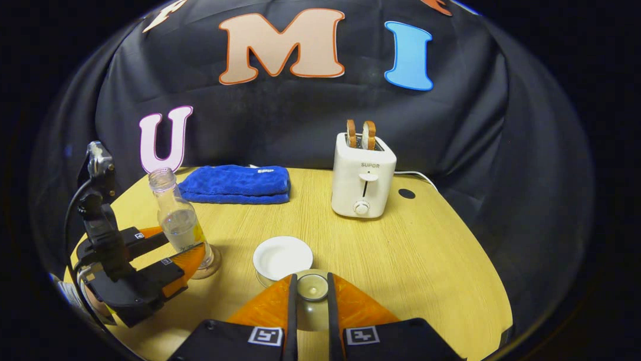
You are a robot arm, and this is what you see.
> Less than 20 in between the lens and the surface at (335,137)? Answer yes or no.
no
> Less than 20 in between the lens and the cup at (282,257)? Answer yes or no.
yes
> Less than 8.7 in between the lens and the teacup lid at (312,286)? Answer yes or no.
yes
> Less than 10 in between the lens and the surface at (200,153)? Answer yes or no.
no
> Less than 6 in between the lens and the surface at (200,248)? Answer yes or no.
no
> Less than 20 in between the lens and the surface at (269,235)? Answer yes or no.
yes
